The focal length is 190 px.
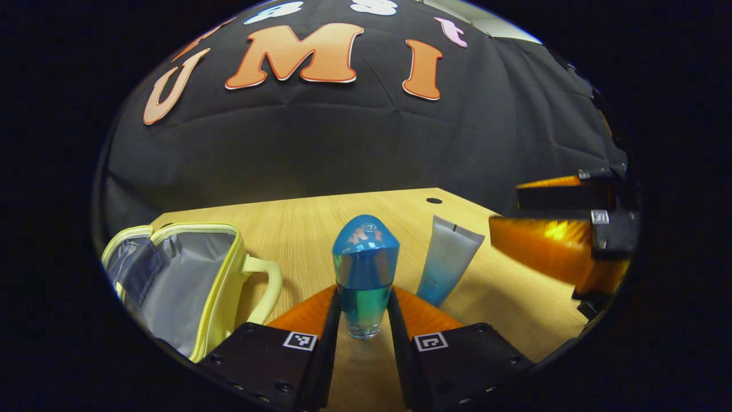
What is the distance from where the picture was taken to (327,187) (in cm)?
60.0

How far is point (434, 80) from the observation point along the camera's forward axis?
1.612ft

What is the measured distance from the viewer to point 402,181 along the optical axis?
2.249ft

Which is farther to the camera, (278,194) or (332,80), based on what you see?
(278,194)

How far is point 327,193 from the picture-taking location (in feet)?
2.006

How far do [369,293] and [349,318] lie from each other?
0.044 metres

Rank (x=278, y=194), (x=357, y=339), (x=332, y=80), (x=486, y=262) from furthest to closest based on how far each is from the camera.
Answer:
(x=278, y=194)
(x=332, y=80)
(x=486, y=262)
(x=357, y=339)

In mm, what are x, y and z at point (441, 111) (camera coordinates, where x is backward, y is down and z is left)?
(-575, -426, -297)

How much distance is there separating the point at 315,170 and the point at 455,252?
1.665 feet

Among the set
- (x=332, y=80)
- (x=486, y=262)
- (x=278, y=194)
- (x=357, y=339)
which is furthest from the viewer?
(x=278, y=194)

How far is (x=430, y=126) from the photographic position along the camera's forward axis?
59.6cm

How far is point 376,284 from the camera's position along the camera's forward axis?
0.102 m

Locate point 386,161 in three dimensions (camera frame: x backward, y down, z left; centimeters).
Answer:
(-61.9, -18.9, -7.4)

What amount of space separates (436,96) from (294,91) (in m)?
0.502

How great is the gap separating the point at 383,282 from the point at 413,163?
2.080 feet

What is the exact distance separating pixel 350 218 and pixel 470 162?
0.690 m

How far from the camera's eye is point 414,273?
10.02 inches

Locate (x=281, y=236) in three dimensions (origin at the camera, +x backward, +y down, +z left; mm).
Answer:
(-354, 67, 176)

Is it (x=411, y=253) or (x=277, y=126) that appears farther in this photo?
(x=277, y=126)

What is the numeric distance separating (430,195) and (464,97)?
0.525 m

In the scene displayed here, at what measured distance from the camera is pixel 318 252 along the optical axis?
0.304 meters

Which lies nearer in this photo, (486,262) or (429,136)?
(486,262)

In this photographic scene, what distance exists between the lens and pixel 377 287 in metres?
0.103
